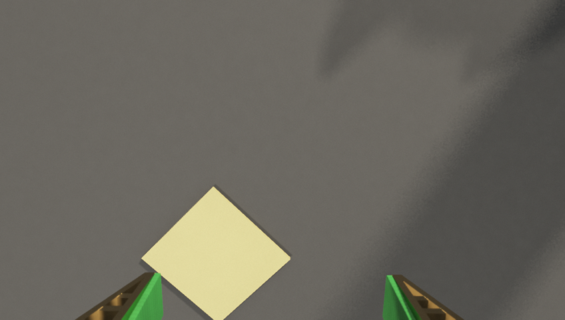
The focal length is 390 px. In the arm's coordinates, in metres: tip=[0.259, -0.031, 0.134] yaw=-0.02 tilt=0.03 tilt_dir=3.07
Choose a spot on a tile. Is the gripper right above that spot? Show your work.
Tile: at (216, 256)
Where the gripper would land: (280, 183)
Error right in the image ≈ -0.035 m
Error up in the image ≈ -0.042 m
Image right, in the arm's axes = (cos(yaw), sin(yaw)) = (cos(-0.02), sin(-0.02)) = (1.000, -0.020)
Image up, in the arm's axes = (-sin(yaw), cos(yaw)) = (0.020, 1.000)
Move = error right · image right + error up · image up = -0.035 · (1.000, -0.020) + (-0.042) · (0.020, 1.000) = (-0.036, -0.041) m
Target = tip + move = (0.259, -0.031) + (-0.036, -0.041) = (0.223, -0.072) m
Distance to move = √((-0.036)² + (-0.041)²) = 0.055 m
Lined up (within 0.02 m)? 0.055 ≥ 0.02, so no
